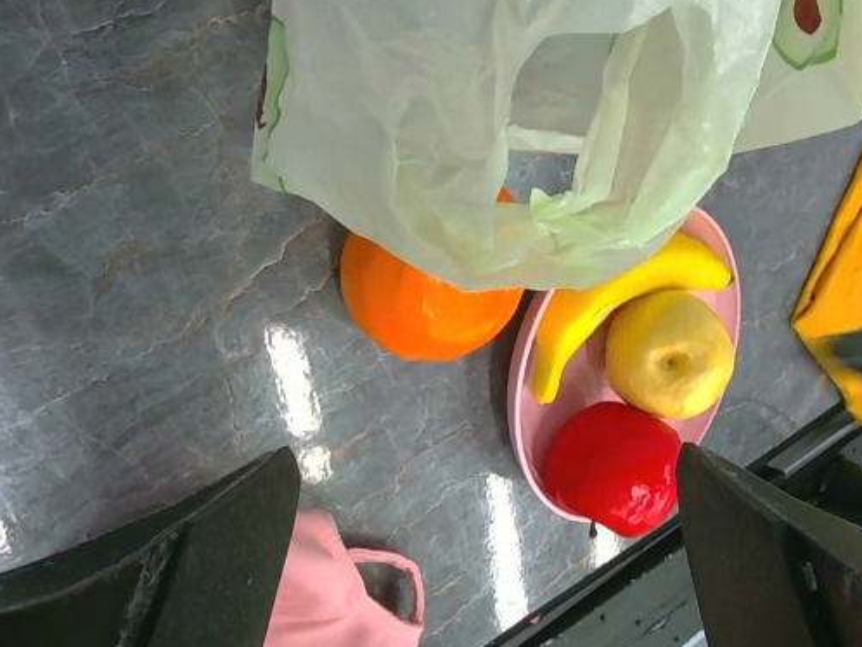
Looking through the camera, which side of the orange at pixel <407, 310> does the round yellow fruit at pixel <669, 348> sit on, right or left?
right
Shifting the orange at pixel <407, 310> which way, right or left in the camera view, would widen the horizontal gap between it and the banana?
left
